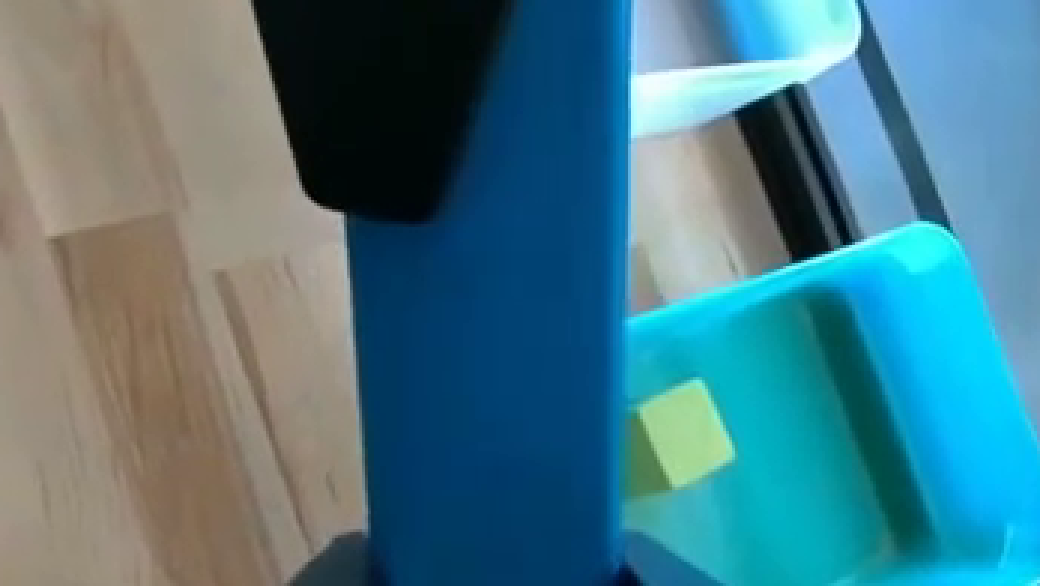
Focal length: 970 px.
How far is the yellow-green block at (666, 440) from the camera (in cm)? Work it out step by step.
Physical size ≈ 3.0 cm
Edge pixels: (649, 402), (687, 486)
Apparent size = √((687 - 649)² + (486 - 402)²) = 92 px
Depth = focal length × physical size / apparent size = 970 × 3.0 / 92 = 31.6 cm
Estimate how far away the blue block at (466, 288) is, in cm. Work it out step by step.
Physical size ≈ 2.3 cm
Edge pixels: (353, 287), (622, 291)
Apparent size = √((622 - 353)² + (291 - 287)²) = 269 px
Depth = focal length × physical size / apparent size = 970 × 2.3 / 269 = 8.3 cm
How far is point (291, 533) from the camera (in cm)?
29.7
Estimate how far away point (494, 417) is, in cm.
8.7
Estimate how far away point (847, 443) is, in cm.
38.7
